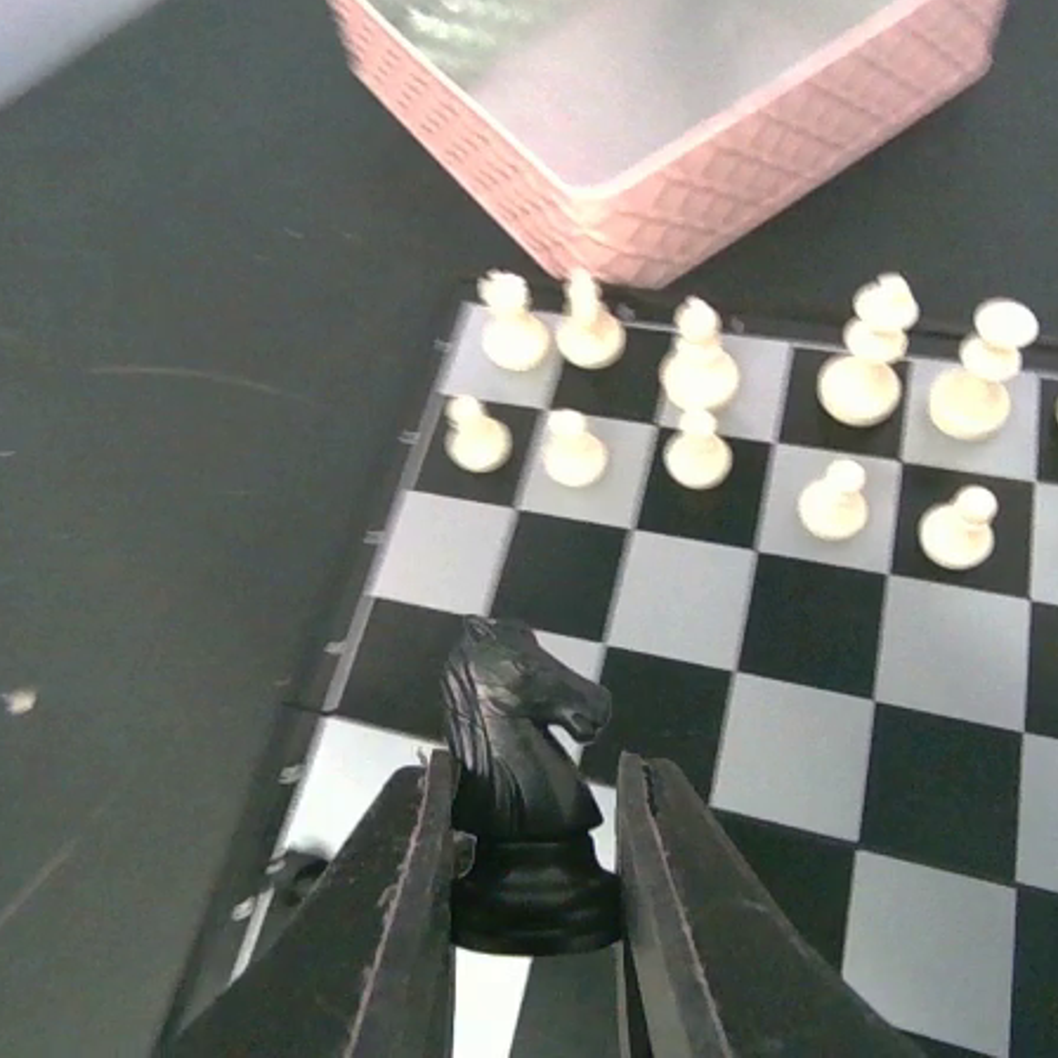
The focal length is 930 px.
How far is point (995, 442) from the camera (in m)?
0.232
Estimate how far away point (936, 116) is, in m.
0.305
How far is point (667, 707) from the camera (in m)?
0.217
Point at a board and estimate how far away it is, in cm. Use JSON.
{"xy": [952, 645], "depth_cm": 21.2}
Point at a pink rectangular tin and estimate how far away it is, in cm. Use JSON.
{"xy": [799, 149], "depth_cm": 27.8}
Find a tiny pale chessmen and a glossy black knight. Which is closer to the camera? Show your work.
Tiny pale chessmen: at (841, 497), depth: about 21.8 cm
Glossy black knight: at (520, 749), depth: about 8.8 cm
Comparison: 8.8 < 21.8
Answer: glossy black knight
